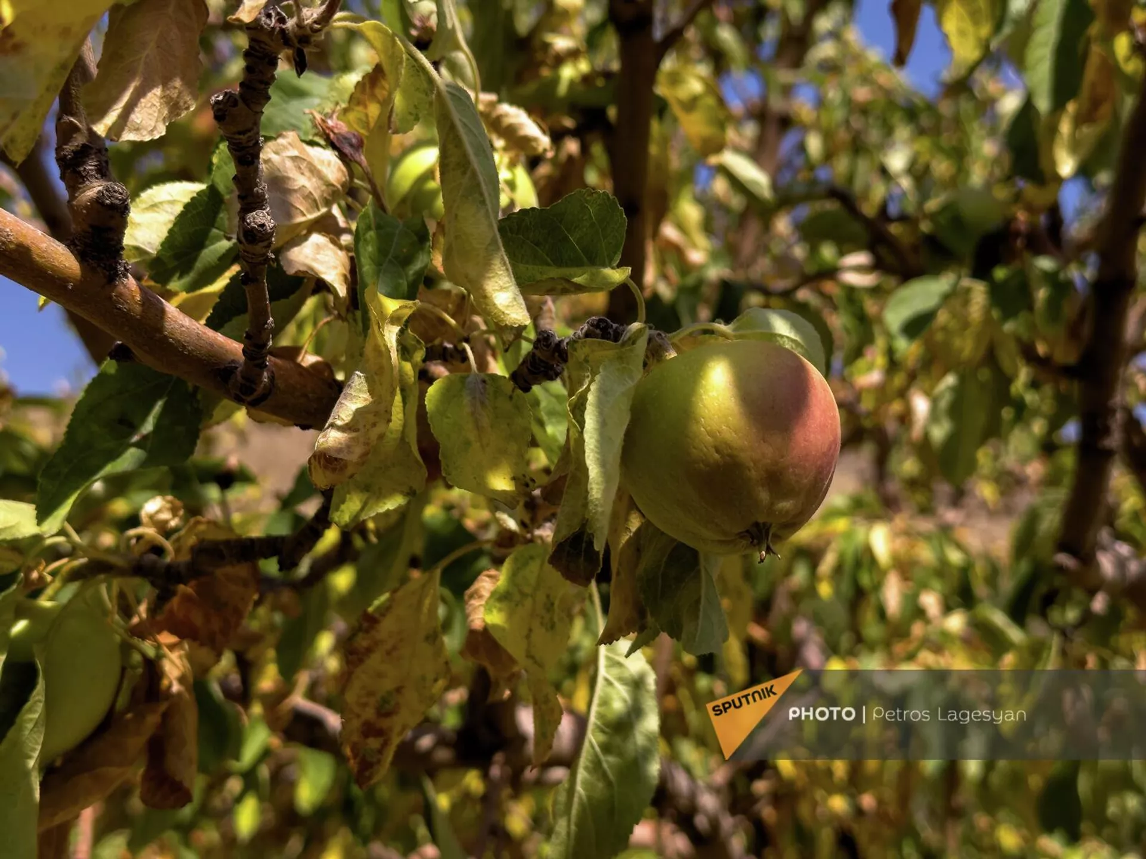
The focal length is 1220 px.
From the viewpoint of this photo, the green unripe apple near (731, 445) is 31 centimeters away.
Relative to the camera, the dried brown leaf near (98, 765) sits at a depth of 39 centimeters.
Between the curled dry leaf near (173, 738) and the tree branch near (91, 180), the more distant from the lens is the curled dry leaf.
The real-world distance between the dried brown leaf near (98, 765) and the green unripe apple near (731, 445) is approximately 23 centimeters.
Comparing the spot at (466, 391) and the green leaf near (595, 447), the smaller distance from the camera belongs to the green leaf near (595, 447).
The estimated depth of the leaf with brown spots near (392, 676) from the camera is 39 centimeters.
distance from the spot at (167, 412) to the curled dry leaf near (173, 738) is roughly 12 centimeters
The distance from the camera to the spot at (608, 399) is 29 centimeters.
